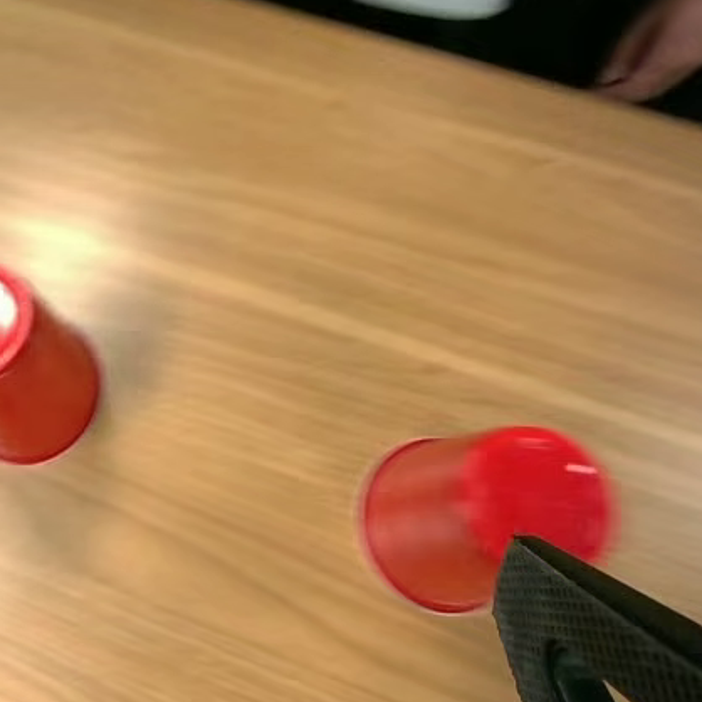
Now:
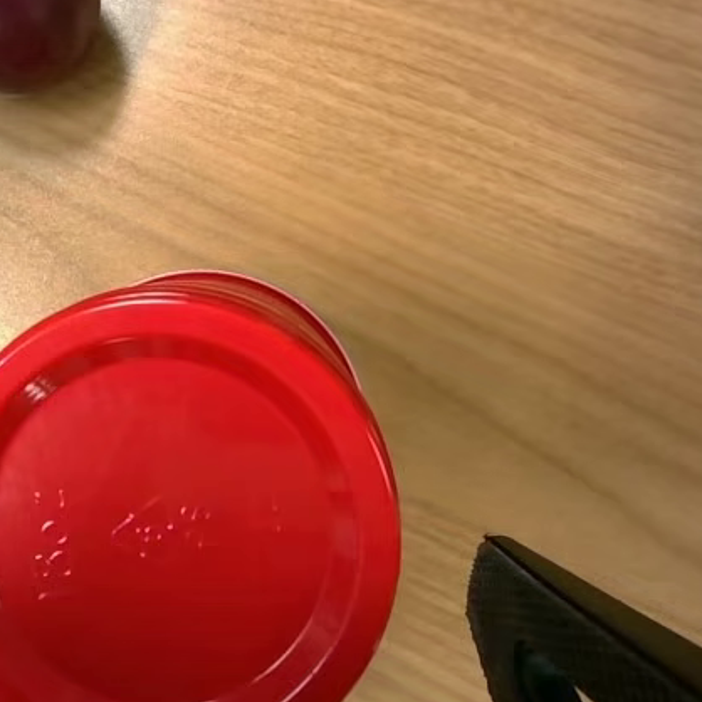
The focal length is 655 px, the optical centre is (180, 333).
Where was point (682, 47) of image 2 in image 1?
[321, 384]
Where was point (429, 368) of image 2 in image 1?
[210, 551]
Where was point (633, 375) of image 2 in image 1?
[314, 549]
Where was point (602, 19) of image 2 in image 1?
[283, 371]
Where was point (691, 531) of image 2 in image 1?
[351, 633]
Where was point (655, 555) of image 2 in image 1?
[335, 648]
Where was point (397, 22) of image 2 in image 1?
[186, 375]
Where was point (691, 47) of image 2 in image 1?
[325, 384]
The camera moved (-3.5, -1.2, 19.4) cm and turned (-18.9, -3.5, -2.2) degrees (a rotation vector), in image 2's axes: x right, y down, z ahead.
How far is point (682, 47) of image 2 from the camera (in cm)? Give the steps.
In image 1: (321, 384)
Lens distortion: too large to triangulate
Estimated depth: about 18.8 cm
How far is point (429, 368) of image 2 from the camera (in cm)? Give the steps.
In image 1: (210, 551)
Lens distortion: small
Without the rotation = (210, 551) rotated by (18.9, 3.5, 2.2) degrees = (244, 329)
Disparity in x = 244 - 429 = -185 px
Pixels from centre = 244 - 180 = 64 px
Depth = (focal length * move right - pixels from centre * move ahead) / disparity = (655 * (-3.5) - 64 * 19.4) / (-185) = (-2292.5 - 1241.6) / (-185) = -3534.1 / (-185) = 19.1 cm
